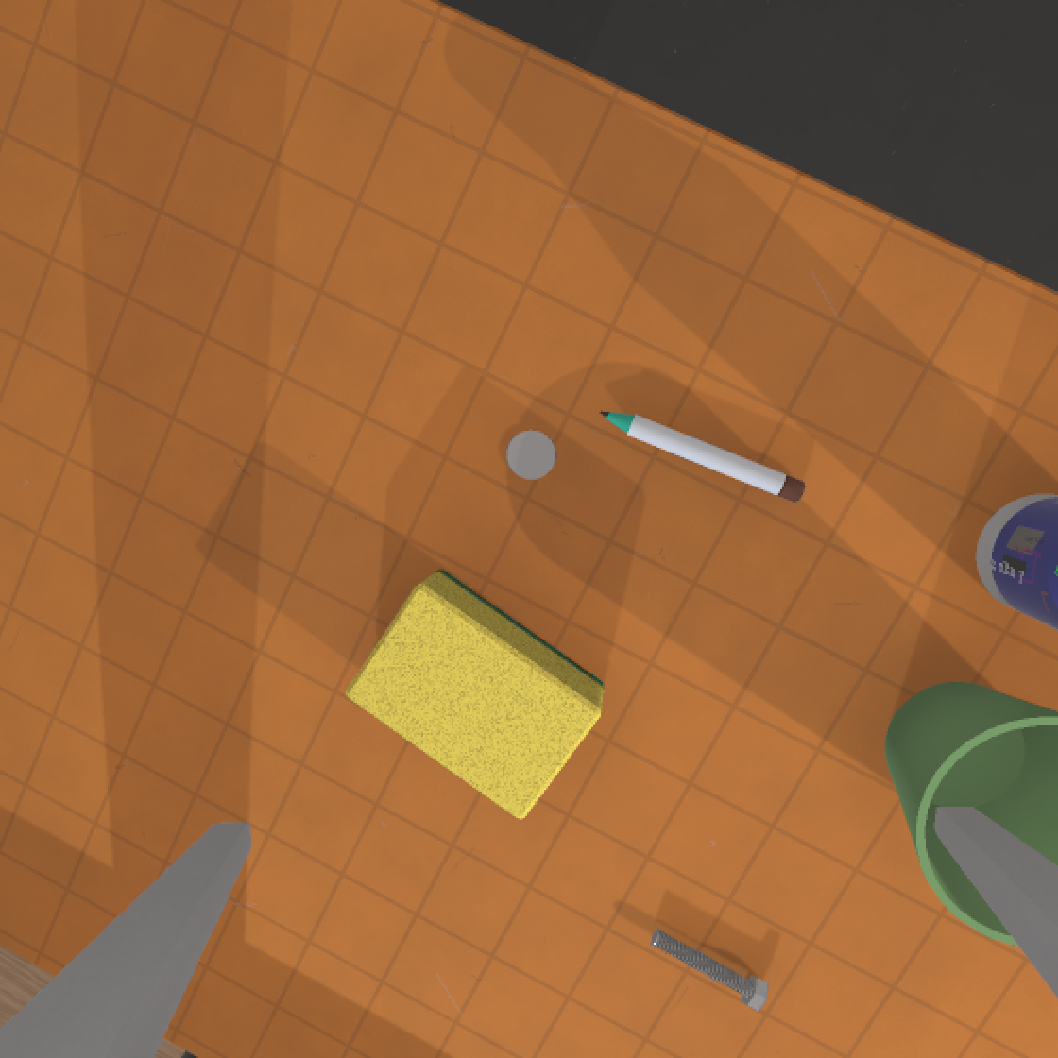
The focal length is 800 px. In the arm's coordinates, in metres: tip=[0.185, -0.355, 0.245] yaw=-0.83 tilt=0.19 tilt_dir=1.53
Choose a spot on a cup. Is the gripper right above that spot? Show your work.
Cup: at (981, 779)
Where the gripper would land: (619, 556)
Offset right in the picture ≈ 0.157 m
Offset up in the picture ≈ -0.098 m
Picture right, in the arm's axes = (cos(yaw), sin(yaw)) = (cos(-0.83), sin(-0.83)) = (0.675, -0.738)
Picture up, in the arm's axes = (-sin(yaw), cos(yaw)) = (0.738, 0.675)
Move = offset right × picture right + offset up × picture up = 0.157 × (0.675, -0.738) + (-0.098) × (0.738, 0.675) = (0.034, -0.182) m
New position = tip + move = (0.185, -0.355) + (0.034, -0.182) = (0.219, -0.537) m
Length of the move = √(0.034² + (-0.182)²) = 0.185 m
Lined up (within 0.02 m)? 0.185 ≥ 0.02, so no
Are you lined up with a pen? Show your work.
Pen: at (709, 456)
Where the gripper would land: (619, 556)
Offset right in the picture ≈ 0.038 m
Offset up in the picture ≈ 0.045 m
Picture right, in the arm's axes = (cos(yaw), sin(yaw)) = (cos(-0.83), sin(-0.83)) = (0.675, -0.738)
Picture up, in the arm's axes = (-sin(yaw), cos(yaw)) = (0.738, 0.675)
Move = offset right × picture right + offset up × picture up = 0.038 × (0.675, -0.738) + 0.045 × (0.738, 0.675) = (0.059, 0.002) m
New position = tip + move = (0.185, -0.355) + (0.059, 0.002) = (0.244, -0.353) m
Length of the move = √(0.059² + 0.002²) = 0.059 m
Lined up (within 0.02 m)? 0.059 ≥ 0.02, so no
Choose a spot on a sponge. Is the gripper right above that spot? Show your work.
Sponge: at (478, 692)
Where the gripper would land: (619, 556)
Offset right in the picture ≈ -0.059 m
Offset up in the picture ≈ -0.052 m
Picture right, in the arm's axes = (cos(yaw), sin(yaw)) = (cos(-0.83), sin(-0.83)) = (0.675, -0.738)
Picture up, in the arm's axes = (-sin(yaw), cos(yaw)) = (0.738, 0.675)
Move = offset right × picture right + offset up × picture up = -0.059 × (0.675, -0.738) + (-0.052) × (0.738, 0.675) = (-0.078, 0.008) m
New position = tip + move = (0.185, -0.355) + (-0.078, 0.008) = (0.107, -0.347) m
Length of the move = √((-0.078)² + 0.008²) = 0.078 m
Lined up (within 0.02 m)? 0.078 ≥ 0.02, so no
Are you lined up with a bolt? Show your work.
Bolt: at (713, 970)
Where the gripper would land: (619, 556)
Offset right in the picture ≈ 0.042 m
Offset up in the picture ≈ -0.193 m
Picture right, in the arm's axes = (cos(yaw), sin(yaw)) = (cos(-0.83), sin(-0.83)) = (0.675, -0.738)
Picture up, in the arm's axes = (-sin(yaw), cos(yaw)) = (0.738, 0.675)
Move = offset right × picture right + offset up × picture up = 0.042 × (0.675, -0.738) + (-0.193) × (0.738, 0.675) = (-0.114, -0.161) m
New position = tip + move = (0.185, -0.355) + (-0.114, -0.161) = (0.071, -0.516) m
Length of the move = √((-0.114)² + (-0.161)²) = 0.197 m
Lined up (within 0.02 m)? 0.197 ≥ 0.02, so no
